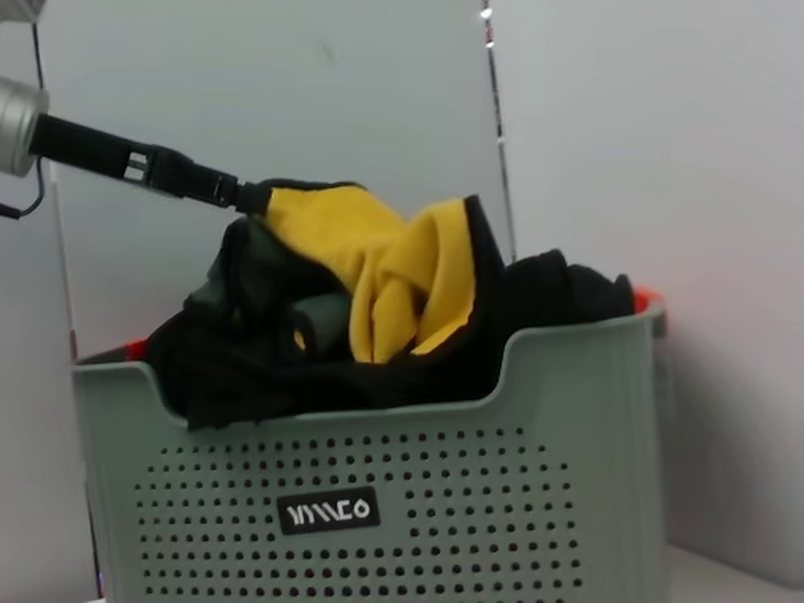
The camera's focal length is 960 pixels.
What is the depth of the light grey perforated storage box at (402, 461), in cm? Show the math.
Real size ≈ 31.6 cm
Edges: (88, 469), (656, 456)
Apparent size = √((656 - 88)² + (469 - 456)²) = 568 px
Depth = focal length × real size / apparent size = 960 × 31.6 / 568 = 53.4 cm
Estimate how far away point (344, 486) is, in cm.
51.7
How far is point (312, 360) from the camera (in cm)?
52.8
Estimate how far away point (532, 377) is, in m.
0.50
